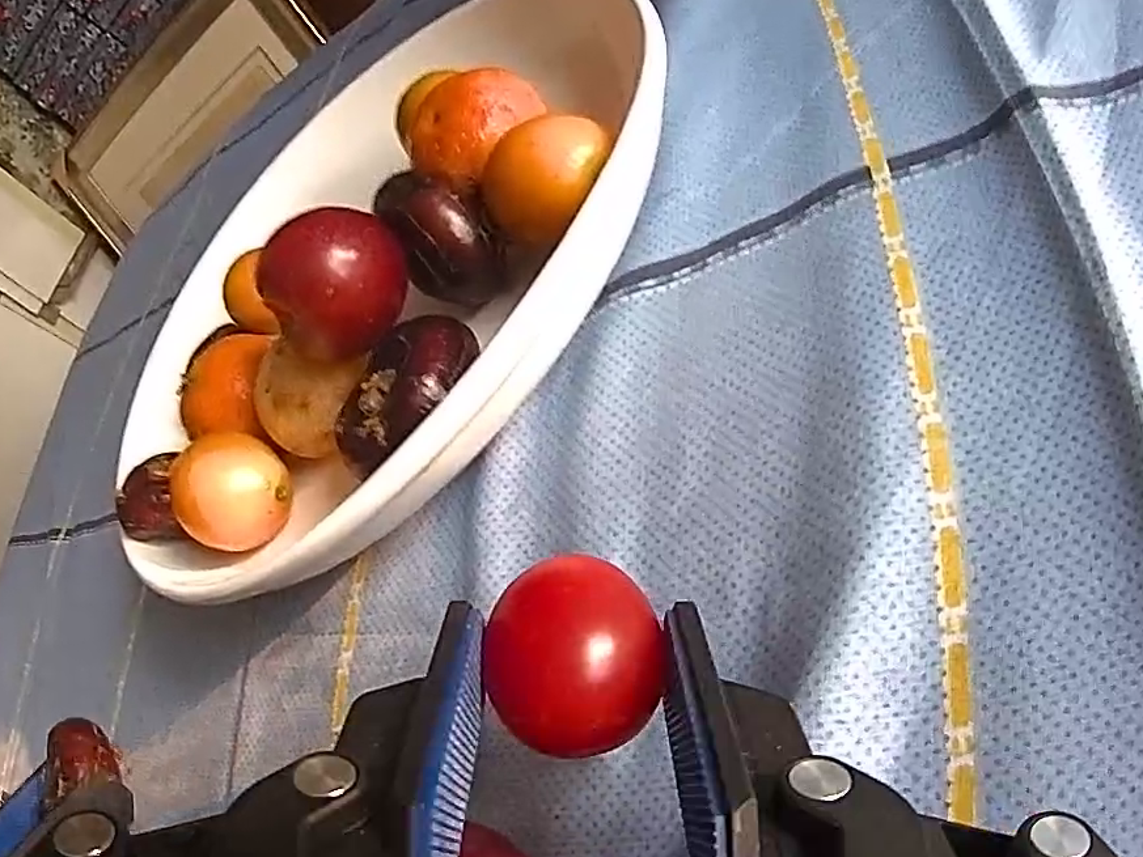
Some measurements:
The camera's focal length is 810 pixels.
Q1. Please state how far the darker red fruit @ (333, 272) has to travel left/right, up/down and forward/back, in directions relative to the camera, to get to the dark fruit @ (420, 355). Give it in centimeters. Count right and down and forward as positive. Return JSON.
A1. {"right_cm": 2.3, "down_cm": 2.1, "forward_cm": 0.2}

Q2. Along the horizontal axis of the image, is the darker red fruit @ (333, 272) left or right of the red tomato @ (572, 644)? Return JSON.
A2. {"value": "left"}

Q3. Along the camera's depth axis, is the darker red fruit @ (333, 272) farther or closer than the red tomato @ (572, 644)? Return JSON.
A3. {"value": "farther"}

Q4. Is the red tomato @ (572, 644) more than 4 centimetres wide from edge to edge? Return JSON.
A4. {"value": false}

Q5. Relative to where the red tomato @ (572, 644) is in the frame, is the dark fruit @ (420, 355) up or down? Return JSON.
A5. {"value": "up"}

